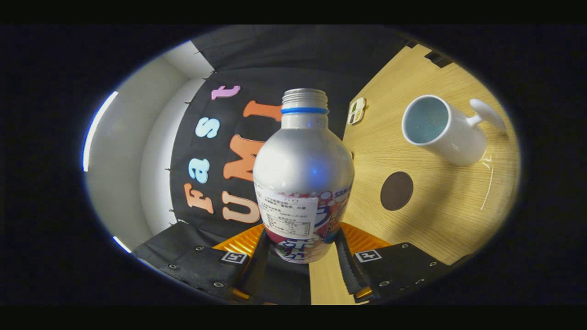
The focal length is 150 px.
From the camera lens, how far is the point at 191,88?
79.0 centimetres

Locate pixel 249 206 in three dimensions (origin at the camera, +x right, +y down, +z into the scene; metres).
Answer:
(-0.290, 0.243, 0.860)

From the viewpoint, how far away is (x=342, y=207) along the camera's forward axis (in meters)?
0.095

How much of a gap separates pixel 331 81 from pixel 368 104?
46.5 cm

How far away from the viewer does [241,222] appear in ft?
2.908

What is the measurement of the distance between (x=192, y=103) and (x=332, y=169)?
113.1 cm

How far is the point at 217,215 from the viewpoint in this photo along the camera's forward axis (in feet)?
2.889

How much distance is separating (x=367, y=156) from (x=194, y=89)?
4.170 feet

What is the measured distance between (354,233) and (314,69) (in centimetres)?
91.9

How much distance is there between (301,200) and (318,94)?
7.3cm

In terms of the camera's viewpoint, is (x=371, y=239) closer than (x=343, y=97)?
Yes

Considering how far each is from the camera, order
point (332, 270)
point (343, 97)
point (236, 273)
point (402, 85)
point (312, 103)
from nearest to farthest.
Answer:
1. point (236, 273)
2. point (312, 103)
3. point (402, 85)
4. point (332, 270)
5. point (343, 97)

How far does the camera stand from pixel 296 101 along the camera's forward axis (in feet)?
0.265

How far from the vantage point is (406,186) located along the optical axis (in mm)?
181

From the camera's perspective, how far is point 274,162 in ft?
0.263

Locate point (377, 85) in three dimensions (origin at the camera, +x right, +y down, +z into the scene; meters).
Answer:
(0.227, -0.276, 0.313)

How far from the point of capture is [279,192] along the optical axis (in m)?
0.081

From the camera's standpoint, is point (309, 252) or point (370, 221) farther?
point (370, 221)

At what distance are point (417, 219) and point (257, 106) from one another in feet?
2.876

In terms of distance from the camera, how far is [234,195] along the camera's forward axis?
85.1 centimetres

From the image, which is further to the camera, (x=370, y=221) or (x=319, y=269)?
(x=319, y=269)

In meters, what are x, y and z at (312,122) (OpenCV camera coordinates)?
(0.009, -0.033, 0.085)

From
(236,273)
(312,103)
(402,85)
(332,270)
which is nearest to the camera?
(236,273)
